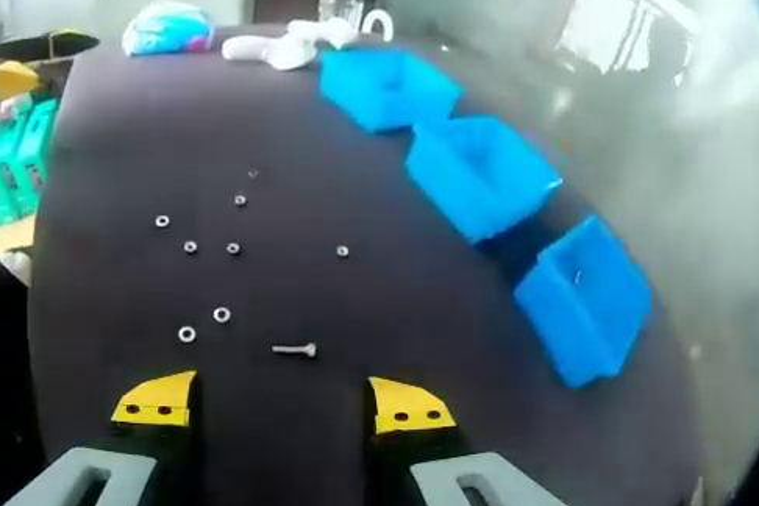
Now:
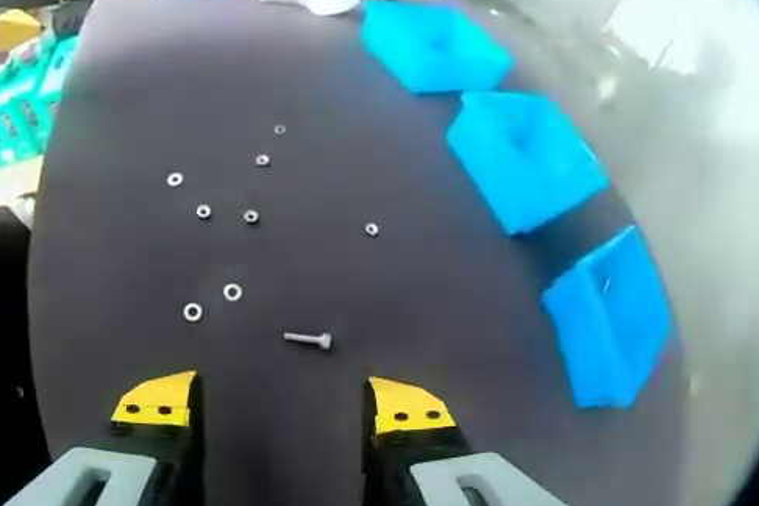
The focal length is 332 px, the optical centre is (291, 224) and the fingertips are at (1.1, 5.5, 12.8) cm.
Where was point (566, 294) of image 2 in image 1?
[536, 288]
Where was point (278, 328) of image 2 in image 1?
[267, 343]
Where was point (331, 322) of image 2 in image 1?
[315, 334]
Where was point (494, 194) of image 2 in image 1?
[453, 209]
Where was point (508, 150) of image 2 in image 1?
[463, 168]
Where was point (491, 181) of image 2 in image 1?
[449, 198]
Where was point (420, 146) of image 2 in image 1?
[382, 177]
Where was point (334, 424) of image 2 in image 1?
[328, 426]
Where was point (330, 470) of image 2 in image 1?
[329, 471]
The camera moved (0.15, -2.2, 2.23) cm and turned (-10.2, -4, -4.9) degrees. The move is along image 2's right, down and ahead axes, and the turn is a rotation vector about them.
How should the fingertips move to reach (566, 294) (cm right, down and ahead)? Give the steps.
Same point in image 1: (536, 288)
Lens distortion: noticeable, but triangulation still works here
Corrected for the turn = (536, 288) rotated by (10.2, 4, 4.9) degrees = (563, 252)
Disparity in y = 252 - 294 = -42 px
Pixels from centre = 252 - 224 = 28 px
Depth = (focal length × move down - pixels from centre × move ahead) / disparity = (332 × (-2.2) - 28 × 2.23) / (-42) = (-730.4 - 62.44) / (-42) = -792.84 / (-42) = 18.9 cm
Right of the camera ≈ 21.4 cm
Down from the camera ≈ 5.4 cm
Offset = (right, down, depth) - fingertips = (21.4, 5.4, 18.9) - (1.1, 5.5, 12.8) = (20.3, -0.1, 6.1) cm
Would closing now pinch that exact spot? no
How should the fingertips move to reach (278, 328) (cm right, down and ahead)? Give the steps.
Same point in image 1: (267, 343)
Lens distortion: small
Corrected for the turn = (267, 343) rotated by (10.2, 4, 4.9) degrees = (284, 278)
Disparity in y = 278 - 328 = -50 px
Pixels from centre = 278 - 224 = 54 px
Depth = (focal length × move down - pixels from centre × move ahead) / disparity = (332 × (-2.2) - 54 × 2.23) / (-50) = (-730.4 - 120.42) / (-50) = -850.82 / (-50) = 17.0 cm
Right of the camera ≈ -0.7 cm
Down from the camera ≈ 5.5 cm
Offset = (right, down, depth) - fingertips = (-0.7, 5.5, 17.0) - (1.1, 5.5, 12.8) = (-1.8, 0.0, 4.2) cm
Would closing now pinch that exact spot? no
